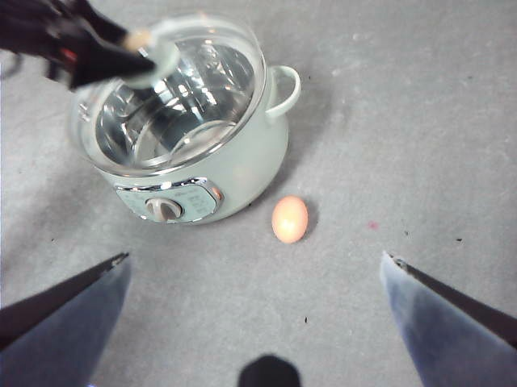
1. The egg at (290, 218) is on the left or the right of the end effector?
I'd say right.
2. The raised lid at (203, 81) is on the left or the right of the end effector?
I'd say left.
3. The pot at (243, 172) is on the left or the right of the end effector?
I'd say left.
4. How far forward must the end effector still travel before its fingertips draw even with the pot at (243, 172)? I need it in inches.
Roughly 10.9 in ahead of the tips.
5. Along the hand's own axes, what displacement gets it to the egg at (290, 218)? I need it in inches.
Move the gripper 1.2 in to the right, 4.2 in down and 10.2 in forward.
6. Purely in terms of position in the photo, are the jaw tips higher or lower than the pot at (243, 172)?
In the photo, the jaw tips appear lower than the pot at (243, 172).
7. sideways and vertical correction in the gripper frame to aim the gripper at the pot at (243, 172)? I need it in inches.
To center the pot at (243, 172) on the tool axis, the gripper moves 0.9 in to the left and 2.2 in down.
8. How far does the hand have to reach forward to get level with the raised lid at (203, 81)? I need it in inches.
Roughly 15.9 in ahead of the tips.
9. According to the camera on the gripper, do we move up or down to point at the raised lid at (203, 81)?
Needs to go up.
